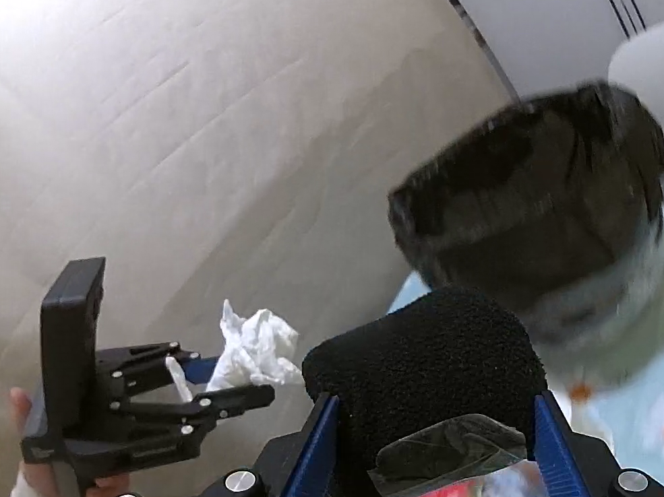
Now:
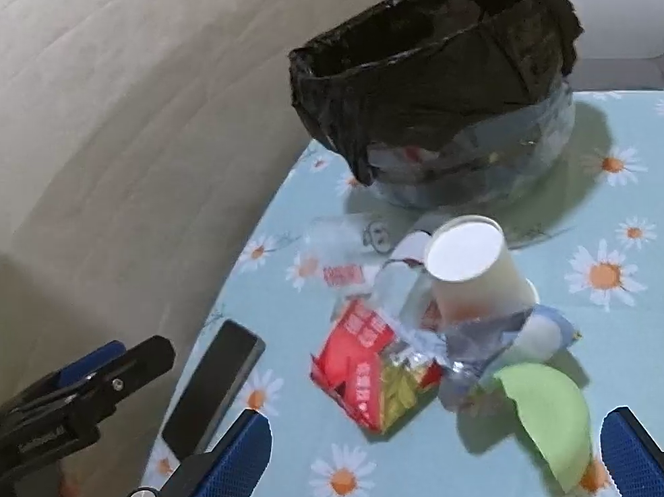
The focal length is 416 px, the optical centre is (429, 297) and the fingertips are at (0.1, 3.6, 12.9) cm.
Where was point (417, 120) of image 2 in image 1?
[504, 289]
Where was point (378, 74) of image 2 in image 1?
[463, 252]
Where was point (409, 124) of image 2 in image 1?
[498, 290]
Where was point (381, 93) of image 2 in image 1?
[468, 263]
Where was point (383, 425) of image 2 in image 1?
out of view
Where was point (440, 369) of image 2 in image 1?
out of view
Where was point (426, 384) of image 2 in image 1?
out of view
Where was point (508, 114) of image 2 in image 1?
[591, 279]
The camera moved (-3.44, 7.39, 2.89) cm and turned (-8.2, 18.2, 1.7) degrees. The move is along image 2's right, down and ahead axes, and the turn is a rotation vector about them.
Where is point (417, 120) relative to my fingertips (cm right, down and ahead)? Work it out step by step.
Same point in image 1: (504, 289)
Lens distortion: too large to triangulate
Depth ~ 27.2 cm
Right of the camera ~ -0.9 cm
Down from the camera ~ -12.4 cm
Offset = (right, down, depth) - fingertips = (-0.9, -12.4, 27.2) - (0.1, 3.6, 12.9) = (-1.0, -16.0, 14.3) cm
Between the fingers? no
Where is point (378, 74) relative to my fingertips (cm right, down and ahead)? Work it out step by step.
Same point in image 1: (463, 252)
Lens distortion: too large to triangulate
Depth ~ 24.5 cm
Right of the camera ~ -3.4 cm
Down from the camera ~ -14.8 cm
Offset = (right, down, depth) - fingertips = (-3.4, -14.8, 24.5) - (0.1, 3.6, 12.9) = (-3.5, -18.4, 11.6) cm
Between the fingers? no
